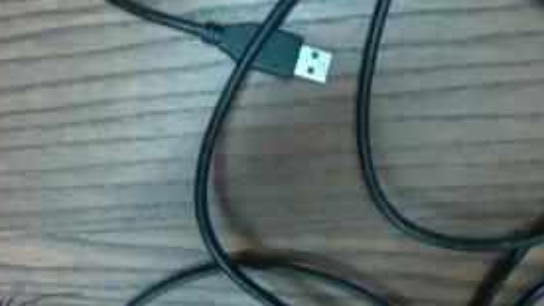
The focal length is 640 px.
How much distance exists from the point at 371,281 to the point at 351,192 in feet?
0.115

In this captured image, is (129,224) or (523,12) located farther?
(129,224)

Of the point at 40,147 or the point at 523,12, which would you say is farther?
the point at 40,147

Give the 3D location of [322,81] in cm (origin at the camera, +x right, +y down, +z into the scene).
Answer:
(1.9, -2.7, 23.9)

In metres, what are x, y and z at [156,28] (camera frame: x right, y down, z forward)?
(-0.043, -0.047, 0.241)

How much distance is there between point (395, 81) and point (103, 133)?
11.2 cm

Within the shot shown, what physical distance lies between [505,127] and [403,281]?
2.77 inches

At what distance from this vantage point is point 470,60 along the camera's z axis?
0.766 ft

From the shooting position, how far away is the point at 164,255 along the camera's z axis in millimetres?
253

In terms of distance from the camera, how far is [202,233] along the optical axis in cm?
24.2

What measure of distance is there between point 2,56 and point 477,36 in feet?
0.589

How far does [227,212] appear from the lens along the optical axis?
0.249m

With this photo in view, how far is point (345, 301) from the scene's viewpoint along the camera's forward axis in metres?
0.250

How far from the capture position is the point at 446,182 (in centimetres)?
24.0

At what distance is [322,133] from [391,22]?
0.049 m

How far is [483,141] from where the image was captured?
0.237 metres

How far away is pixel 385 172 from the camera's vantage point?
0.793 feet

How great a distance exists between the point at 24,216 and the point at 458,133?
16.8 cm

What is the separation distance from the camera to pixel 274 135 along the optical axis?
243mm

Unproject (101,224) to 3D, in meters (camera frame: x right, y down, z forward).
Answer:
(-0.064, 0.026, 0.253)
